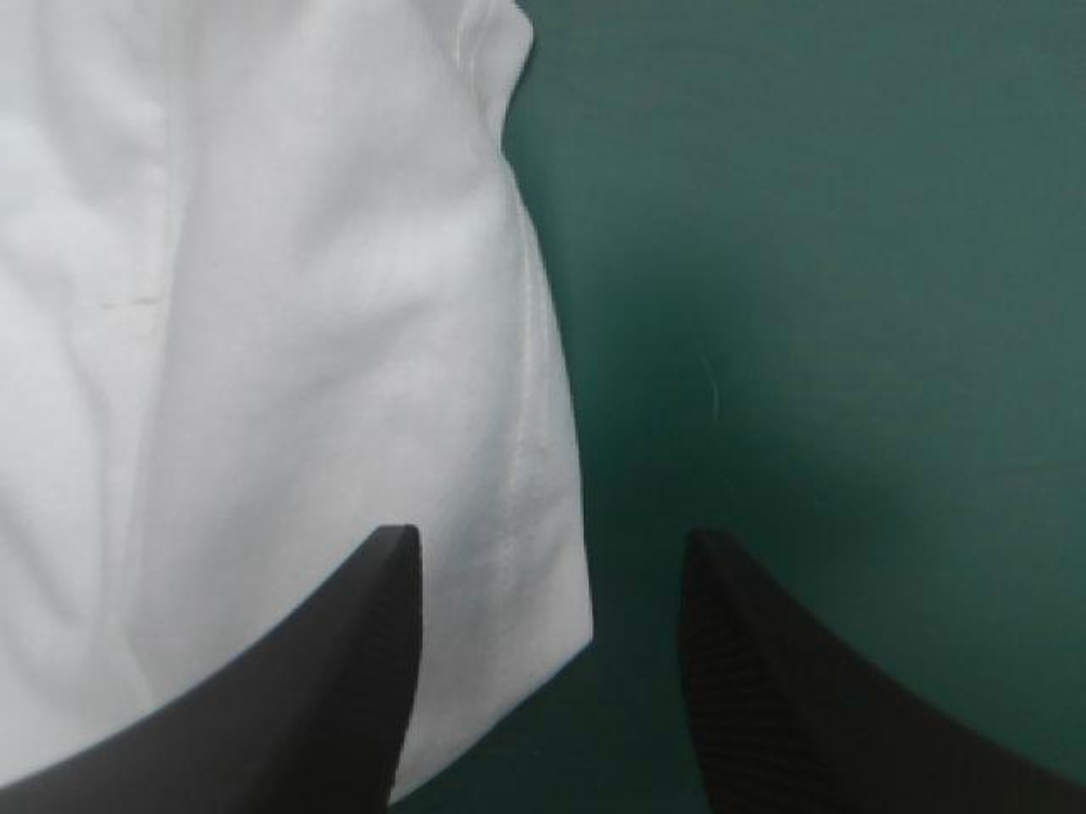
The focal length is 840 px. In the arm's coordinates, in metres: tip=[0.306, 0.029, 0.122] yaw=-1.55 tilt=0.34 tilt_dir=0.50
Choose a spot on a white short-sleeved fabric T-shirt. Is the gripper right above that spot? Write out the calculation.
White short-sleeved fabric T-shirt: pixel (280, 346)
Going straight down, the gripper lands at: (584, 513)
Error right in the image ≈ -0.059 m
Error up in the image ≈ 0.032 m
Image right, in the arm's axes = (cos(yaw), sin(yaw)) = (cos(-1.55), sin(-1.55)) = (0.021, -1.000)
Image up, in the arm's axes = (-sin(yaw), cos(yaw)) = (1.000, 0.021)
Move = error right · image right + error up · image up = -0.059 · (0.021, -1.000) + 0.032 · (1.000, 0.021) = (0.031, 0.060) m
New position = tip + move = (0.306, 0.029) + (0.031, 0.060) = (0.337, 0.089) m
Length of the move = √(0.031² + 0.060²) = 0.068 m
Lined up (within 0.02 m)? 0.068 ≥ 0.02, so no
